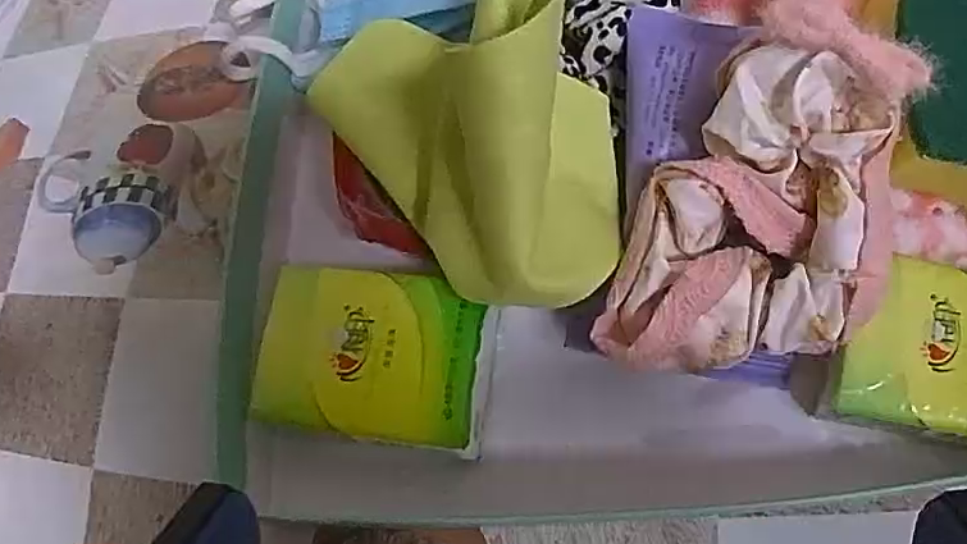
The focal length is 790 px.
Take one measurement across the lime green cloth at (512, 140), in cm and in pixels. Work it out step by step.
True size ≈ 6.6 cm
Opposite edges: (397, 205), (600, 92)
Size in the image = √((600 − 397)² + (205 − 92)²) = 232 px
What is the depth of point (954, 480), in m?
0.19
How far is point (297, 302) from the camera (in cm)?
21.1
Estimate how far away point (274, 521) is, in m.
0.21
